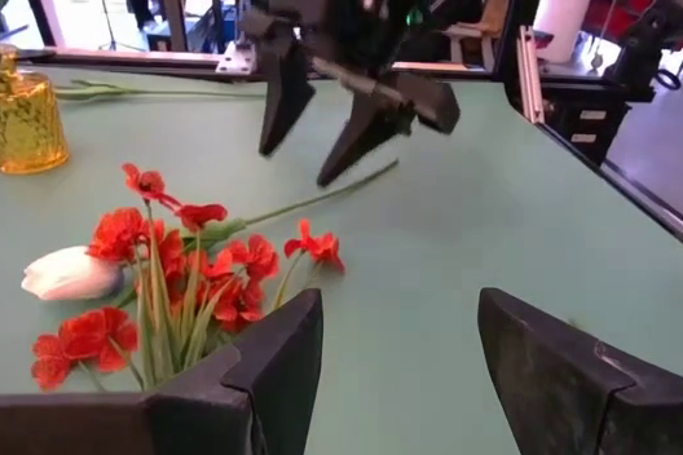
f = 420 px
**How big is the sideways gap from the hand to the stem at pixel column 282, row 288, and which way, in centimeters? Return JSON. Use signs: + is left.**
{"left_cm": 6.0}

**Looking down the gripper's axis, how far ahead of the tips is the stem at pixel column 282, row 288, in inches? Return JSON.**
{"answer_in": 5.4}

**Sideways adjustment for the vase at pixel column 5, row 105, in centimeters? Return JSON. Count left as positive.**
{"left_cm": 30.7}

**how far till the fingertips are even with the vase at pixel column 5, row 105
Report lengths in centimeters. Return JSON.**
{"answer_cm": 26.3}

